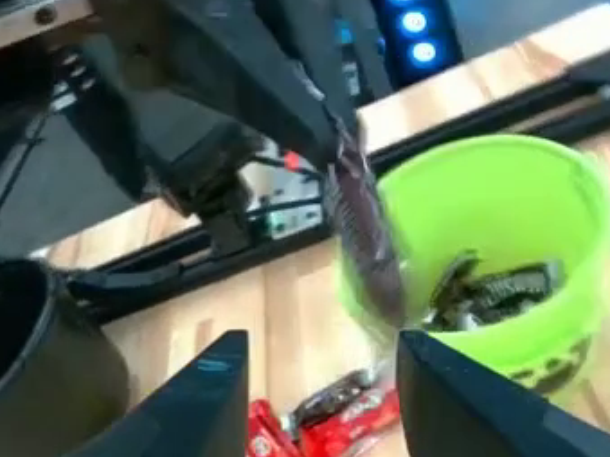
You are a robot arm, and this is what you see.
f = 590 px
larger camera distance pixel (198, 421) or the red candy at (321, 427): red candy at (321, 427)
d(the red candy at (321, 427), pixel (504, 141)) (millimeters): 219
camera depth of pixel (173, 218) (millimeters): 683
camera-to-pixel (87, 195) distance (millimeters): 2709
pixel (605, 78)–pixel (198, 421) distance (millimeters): 530
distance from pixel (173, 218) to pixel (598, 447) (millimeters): 646
